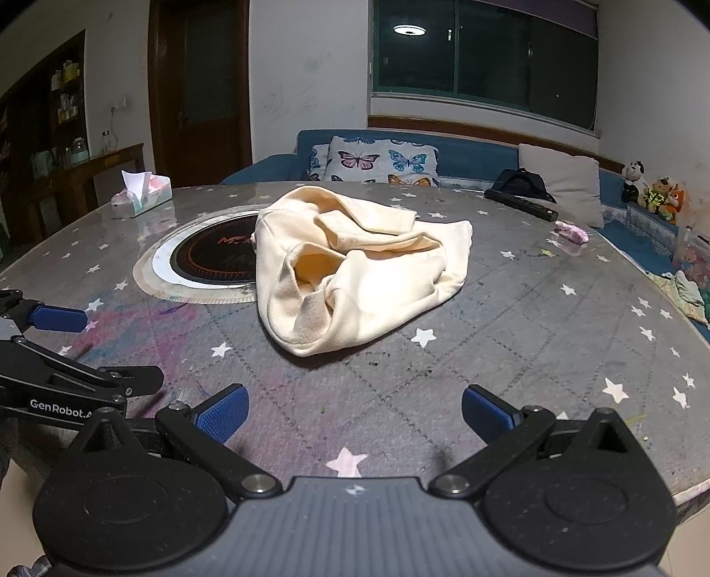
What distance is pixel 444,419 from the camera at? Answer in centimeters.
Somewhere near 18.9 cm.
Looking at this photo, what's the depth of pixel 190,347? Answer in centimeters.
Looks like 23.8 cm.
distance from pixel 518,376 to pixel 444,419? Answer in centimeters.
Around 7.2 cm.
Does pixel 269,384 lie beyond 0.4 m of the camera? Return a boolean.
false
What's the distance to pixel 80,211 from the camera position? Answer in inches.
59.2 in, roughly.
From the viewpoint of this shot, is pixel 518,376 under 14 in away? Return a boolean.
true
